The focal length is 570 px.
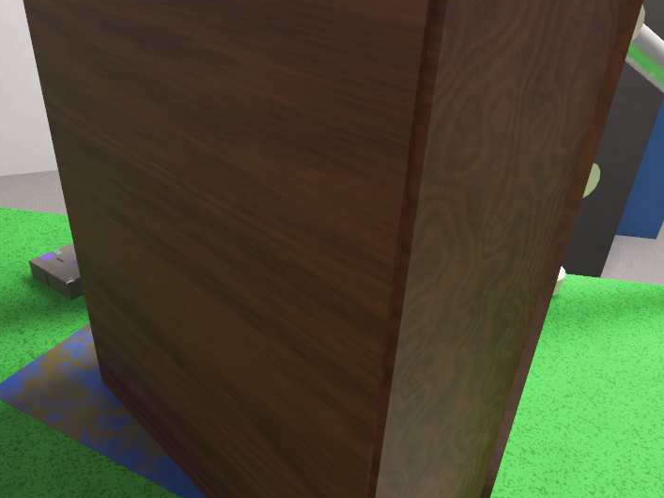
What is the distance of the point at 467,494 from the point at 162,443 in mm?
302

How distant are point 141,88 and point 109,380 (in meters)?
0.390

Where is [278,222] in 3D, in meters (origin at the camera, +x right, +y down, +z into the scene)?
(-0.029, -0.014, 0.307)

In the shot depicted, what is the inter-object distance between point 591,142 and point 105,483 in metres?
0.515

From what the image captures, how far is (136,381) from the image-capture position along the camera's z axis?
1.870 ft

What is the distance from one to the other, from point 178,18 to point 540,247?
0.844 ft

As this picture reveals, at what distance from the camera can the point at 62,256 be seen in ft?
2.738

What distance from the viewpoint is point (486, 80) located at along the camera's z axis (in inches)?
9.35

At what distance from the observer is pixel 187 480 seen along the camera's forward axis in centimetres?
55.2

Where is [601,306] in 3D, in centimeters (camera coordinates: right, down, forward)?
(40.4, 8.6, 85.0)

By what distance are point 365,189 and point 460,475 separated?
29.6cm

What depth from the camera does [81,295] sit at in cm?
80.3

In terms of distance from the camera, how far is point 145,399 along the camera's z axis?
57.0 centimetres

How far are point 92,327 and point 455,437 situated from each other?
0.412 metres

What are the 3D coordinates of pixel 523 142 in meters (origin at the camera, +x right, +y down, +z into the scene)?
(0.097, -0.054, 0.287)

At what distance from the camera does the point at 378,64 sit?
224 mm

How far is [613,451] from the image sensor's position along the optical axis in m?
0.612

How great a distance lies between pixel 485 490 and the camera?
0.520 m
